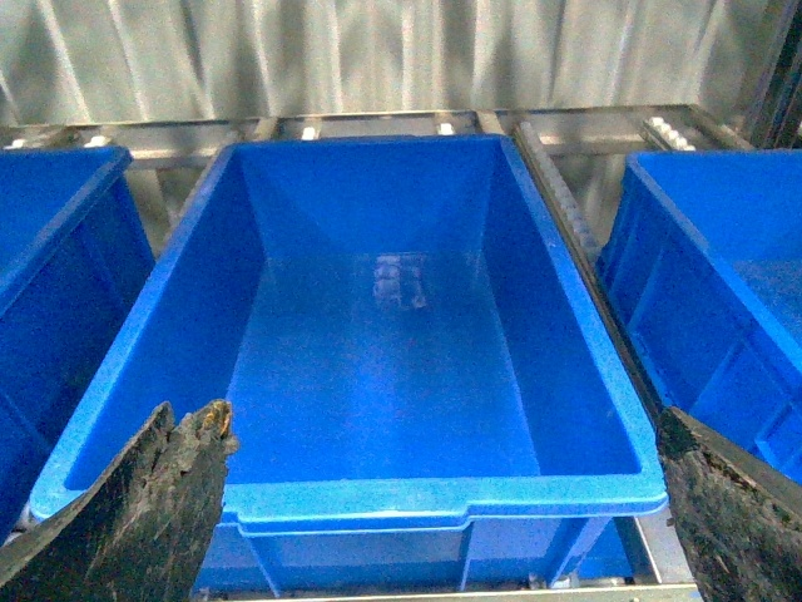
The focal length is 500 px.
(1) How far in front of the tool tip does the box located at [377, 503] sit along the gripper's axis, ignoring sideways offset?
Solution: About 9.8 centimeters.
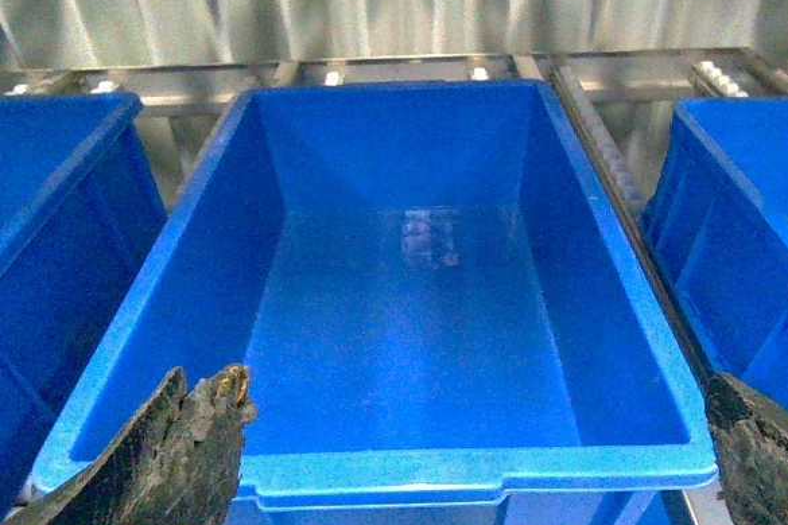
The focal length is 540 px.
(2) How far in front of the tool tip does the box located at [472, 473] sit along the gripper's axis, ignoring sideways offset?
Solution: About 9.9 centimeters.
